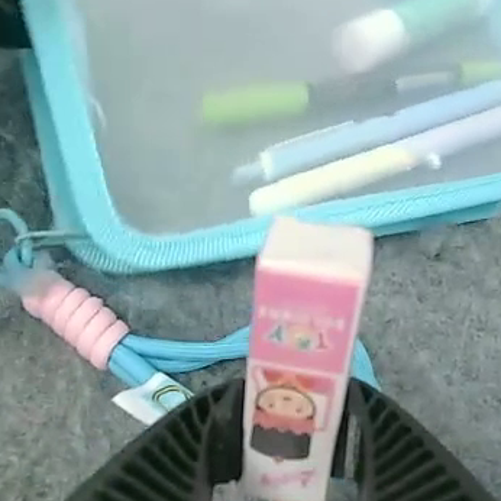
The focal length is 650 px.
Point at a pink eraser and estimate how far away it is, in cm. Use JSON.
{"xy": [307, 304], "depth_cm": 10.4}
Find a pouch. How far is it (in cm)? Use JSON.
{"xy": [291, 28], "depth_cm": 27.6}
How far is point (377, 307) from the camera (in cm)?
23.0
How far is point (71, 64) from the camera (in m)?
0.213
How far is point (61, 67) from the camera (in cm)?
21.1
